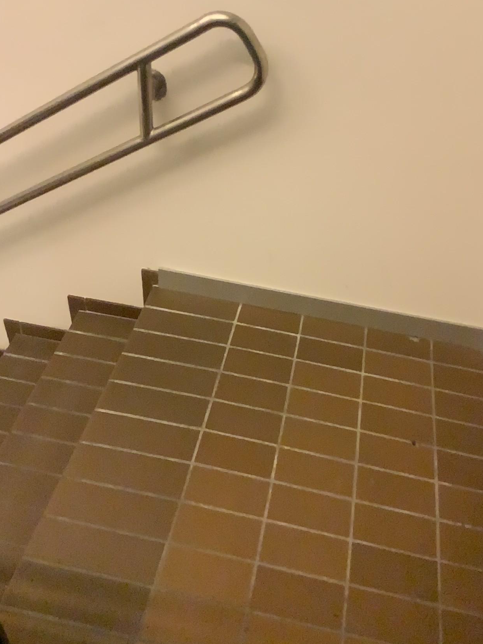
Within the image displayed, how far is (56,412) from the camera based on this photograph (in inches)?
74.4

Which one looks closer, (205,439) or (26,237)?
(205,439)

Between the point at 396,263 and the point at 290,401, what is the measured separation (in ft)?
1.67

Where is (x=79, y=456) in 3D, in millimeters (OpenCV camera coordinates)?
(-409, 340, 1592)

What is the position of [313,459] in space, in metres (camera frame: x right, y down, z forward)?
(0.19, 0.36, 1.62)

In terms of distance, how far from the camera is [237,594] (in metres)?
1.36

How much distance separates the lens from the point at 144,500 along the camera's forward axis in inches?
59.3

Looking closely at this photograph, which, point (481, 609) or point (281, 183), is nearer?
point (481, 609)

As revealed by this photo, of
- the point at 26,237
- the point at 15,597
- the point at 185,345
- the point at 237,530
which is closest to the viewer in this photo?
the point at 15,597

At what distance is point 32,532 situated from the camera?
1459 mm

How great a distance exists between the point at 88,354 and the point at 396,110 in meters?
1.23

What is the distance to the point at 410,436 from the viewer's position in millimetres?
1700

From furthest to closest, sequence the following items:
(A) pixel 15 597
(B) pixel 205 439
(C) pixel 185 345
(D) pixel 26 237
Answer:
1. (D) pixel 26 237
2. (C) pixel 185 345
3. (B) pixel 205 439
4. (A) pixel 15 597

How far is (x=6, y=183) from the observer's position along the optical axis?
1907 mm

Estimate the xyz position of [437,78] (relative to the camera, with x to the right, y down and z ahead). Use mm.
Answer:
(454, -566, 1410)

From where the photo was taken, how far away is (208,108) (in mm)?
1551

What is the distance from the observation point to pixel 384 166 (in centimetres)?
160

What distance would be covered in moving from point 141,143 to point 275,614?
1222 mm

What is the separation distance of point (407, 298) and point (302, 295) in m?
0.33

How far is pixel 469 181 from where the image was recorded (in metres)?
1.58

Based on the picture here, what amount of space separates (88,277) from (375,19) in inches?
48.9

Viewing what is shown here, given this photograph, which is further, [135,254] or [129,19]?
[135,254]

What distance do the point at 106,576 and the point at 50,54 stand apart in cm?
127
